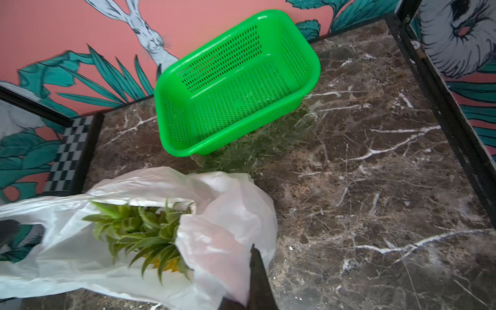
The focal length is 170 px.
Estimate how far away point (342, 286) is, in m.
0.308
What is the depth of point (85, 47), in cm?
48.3
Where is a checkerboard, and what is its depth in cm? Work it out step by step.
Location: (69, 152)
Opposite edges: (56, 191), (81, 117)
Size in the image = √((81 - 56)² + (191 - 117)²) = 78 px
True size ≈ 25.4 cm
Depth = focal length × true size / size in the image = 170 × 25.4 / 78 = 55.4 cm
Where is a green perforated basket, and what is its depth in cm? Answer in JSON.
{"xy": [247, 78], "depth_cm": 51.0}
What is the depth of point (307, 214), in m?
0.358
